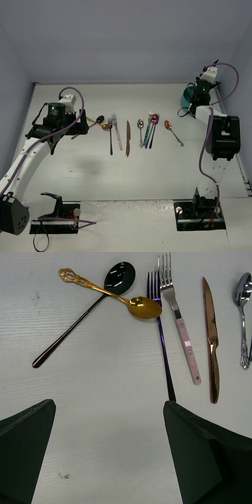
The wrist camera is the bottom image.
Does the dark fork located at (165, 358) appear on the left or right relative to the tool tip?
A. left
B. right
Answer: B. right
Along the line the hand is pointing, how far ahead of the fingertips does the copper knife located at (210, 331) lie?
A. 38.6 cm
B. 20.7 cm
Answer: B. 20.7 cm
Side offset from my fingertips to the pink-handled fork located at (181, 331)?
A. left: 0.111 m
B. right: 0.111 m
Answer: B. right: 0.111 m
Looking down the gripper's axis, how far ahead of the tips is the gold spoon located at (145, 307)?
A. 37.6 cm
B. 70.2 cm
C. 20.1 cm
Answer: C. 20.1 cm
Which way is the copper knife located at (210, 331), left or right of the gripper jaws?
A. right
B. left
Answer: A. right
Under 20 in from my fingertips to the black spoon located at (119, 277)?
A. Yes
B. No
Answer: A. Yes
